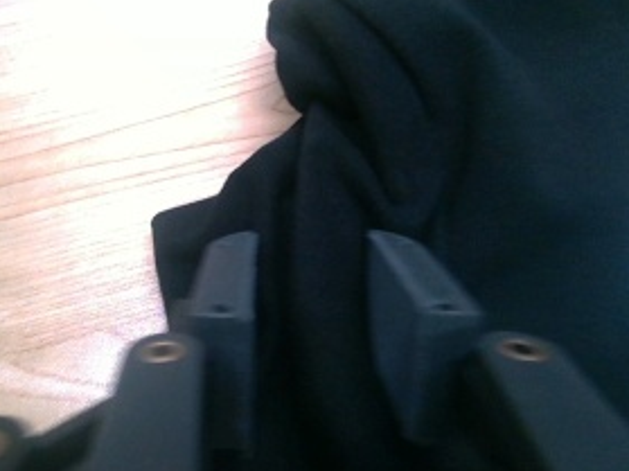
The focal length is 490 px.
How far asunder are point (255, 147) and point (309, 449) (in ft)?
0.264

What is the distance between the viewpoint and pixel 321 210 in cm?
10.0

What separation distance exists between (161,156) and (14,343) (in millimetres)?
60

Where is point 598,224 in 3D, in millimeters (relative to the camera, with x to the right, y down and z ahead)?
(56, -2, 103)

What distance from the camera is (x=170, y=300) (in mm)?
106

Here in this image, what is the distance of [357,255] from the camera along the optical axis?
0.099 metres

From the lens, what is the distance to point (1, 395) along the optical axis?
10.3cm

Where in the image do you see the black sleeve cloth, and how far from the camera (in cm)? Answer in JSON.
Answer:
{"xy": [332, 179], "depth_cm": 10.3}

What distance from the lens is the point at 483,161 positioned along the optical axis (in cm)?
10.6

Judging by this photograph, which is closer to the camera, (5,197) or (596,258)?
(596,258)

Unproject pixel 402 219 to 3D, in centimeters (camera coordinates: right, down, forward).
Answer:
(1.7, -0.3, 10.2)

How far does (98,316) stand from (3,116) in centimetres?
7.2

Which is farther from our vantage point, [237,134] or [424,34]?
[237,134]

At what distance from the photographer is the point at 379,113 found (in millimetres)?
105

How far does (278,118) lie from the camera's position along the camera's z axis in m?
0.139

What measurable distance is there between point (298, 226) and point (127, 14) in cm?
10.7

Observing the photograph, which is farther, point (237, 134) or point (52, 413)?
point (237, 134)

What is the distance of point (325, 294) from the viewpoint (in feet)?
0.306
